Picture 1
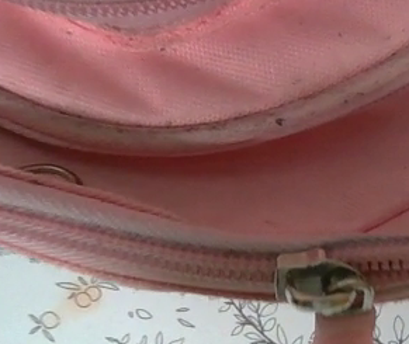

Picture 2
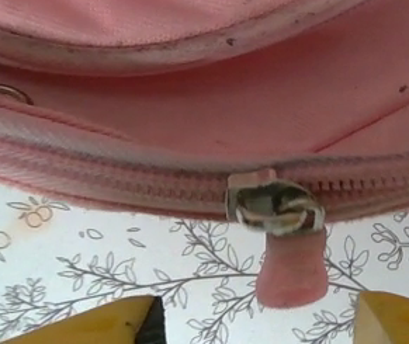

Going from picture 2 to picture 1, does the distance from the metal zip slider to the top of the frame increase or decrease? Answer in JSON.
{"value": "increase"}
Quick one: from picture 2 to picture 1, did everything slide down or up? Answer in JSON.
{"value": "down"}
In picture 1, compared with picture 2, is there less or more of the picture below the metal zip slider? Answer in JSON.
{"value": "less"}
